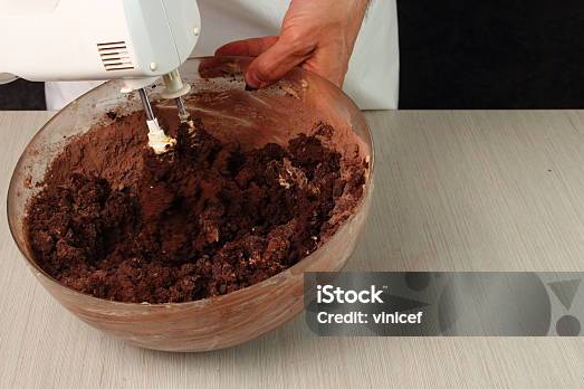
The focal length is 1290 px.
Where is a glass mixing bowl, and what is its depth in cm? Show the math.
Location: (216, 310)
Edges: (28, 263), (370, 172)
Apparent size = sqrt((370 - 28)^2 + (263 - 172)^2) = 354 px
Real size ≈ 25.8 cm
Distance = focal length * real size / apparent size = 1290 * 25.8 / 354 = 94.0 cm
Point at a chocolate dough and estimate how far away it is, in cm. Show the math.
Location: (185, 211)
Edges: (25, 228), (360, 191)
Apparent size = sqrt((360 - 25)^2 + (228 - 191)^2) = 337 px
Real size ≈ 26.7 cm
Distance = focal length * real size / apparent size = 1290 * 26.7 / 337 = 102.2 cm
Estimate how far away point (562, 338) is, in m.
1.002
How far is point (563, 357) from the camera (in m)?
0.990
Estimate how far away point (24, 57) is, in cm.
91.6
